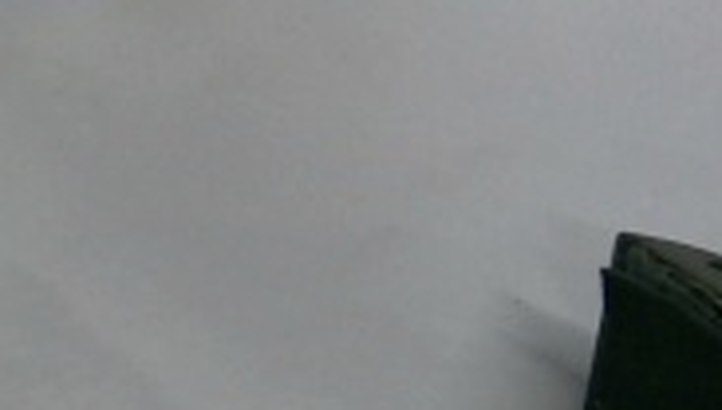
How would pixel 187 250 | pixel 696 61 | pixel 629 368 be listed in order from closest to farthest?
pixel 629 368 < pixel 187 250 < pixel 696 61

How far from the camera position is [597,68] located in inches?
5.35

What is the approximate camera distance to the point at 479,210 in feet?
0.40

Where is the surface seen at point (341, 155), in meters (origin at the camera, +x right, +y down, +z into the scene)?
(-0.003, -0.007, 0.121)

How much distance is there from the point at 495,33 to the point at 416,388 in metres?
0.06

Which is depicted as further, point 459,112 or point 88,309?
point 459,112

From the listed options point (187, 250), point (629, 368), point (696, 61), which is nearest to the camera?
point (629, 368)

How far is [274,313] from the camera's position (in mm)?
108

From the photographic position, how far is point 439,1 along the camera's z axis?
0.14 meters

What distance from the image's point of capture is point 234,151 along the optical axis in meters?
0.12

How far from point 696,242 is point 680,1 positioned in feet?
0.14

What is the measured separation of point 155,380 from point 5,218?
1.18 inches

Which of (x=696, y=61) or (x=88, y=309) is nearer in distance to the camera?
(x=88, y=309)

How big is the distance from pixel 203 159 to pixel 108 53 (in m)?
0.02

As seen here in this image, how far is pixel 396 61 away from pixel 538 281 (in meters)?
0.04

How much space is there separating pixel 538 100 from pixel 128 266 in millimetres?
63

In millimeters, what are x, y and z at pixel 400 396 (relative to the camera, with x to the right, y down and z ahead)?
(4, 23, 106)

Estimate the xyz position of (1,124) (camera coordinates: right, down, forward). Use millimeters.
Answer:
(-50, -12, 113)

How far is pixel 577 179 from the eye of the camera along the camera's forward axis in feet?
0.41

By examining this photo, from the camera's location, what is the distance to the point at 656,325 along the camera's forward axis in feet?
0.28

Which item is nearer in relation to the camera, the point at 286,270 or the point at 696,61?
the point at 286,270

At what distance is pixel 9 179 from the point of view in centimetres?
11.0

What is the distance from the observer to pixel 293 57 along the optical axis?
0.13 meters
